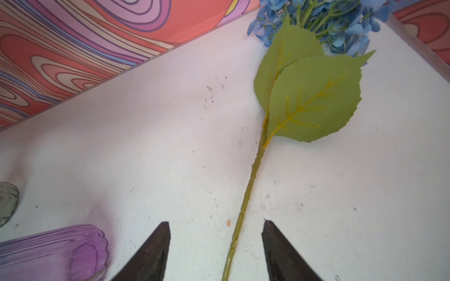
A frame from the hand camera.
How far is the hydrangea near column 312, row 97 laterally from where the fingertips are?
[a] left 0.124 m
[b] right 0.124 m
b
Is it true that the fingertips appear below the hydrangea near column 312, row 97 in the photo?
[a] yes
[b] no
a
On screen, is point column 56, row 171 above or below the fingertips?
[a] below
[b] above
b
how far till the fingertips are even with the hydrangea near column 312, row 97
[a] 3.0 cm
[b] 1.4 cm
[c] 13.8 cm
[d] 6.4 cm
c
